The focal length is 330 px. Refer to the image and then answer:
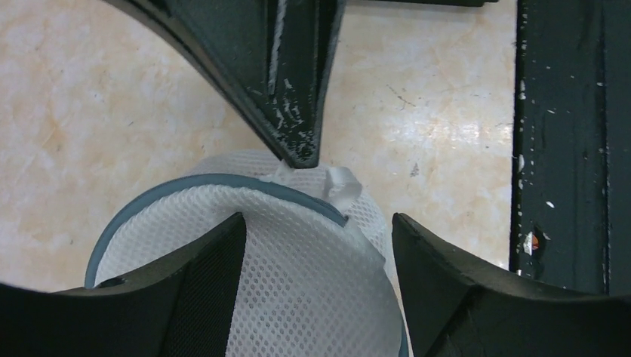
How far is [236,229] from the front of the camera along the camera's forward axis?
0.432ft

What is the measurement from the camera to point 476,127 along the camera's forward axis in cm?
27.8

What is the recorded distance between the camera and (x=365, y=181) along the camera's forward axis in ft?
0.935

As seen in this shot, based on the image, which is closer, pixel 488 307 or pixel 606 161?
pixel 488 307

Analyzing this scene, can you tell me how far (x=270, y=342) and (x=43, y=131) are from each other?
14.13 inches

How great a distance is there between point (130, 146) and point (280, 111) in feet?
0.872

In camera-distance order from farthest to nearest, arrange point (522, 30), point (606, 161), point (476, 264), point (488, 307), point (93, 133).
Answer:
point (93, 133) → point (522, 30) → point (606, 161) → point (476, 264) → point (488, 307)

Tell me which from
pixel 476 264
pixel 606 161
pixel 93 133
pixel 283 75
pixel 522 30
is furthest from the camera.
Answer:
pixel 93 133

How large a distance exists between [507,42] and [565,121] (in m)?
0.085

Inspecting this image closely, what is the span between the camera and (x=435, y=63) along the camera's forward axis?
29.3 cm

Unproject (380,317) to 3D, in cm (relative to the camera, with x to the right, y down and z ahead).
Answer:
(2.8, 5.9, 13.7)

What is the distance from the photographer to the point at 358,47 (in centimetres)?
30.8

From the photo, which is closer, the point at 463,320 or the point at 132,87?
the point at 463,320

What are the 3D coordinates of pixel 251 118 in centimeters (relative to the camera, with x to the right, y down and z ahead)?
(-2.4, -2.3, 12.4)

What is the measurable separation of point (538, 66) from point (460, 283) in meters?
0.282

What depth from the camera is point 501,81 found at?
0.923 feet

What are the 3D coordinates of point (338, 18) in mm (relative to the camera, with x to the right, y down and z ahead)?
(9, -59, 121)

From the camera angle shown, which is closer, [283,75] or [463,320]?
[463,320]

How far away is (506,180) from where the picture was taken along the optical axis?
267mm

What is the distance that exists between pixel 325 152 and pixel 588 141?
21.5cm

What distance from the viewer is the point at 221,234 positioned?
116 millimetres

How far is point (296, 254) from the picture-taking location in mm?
142

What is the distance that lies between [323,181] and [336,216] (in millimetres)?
17
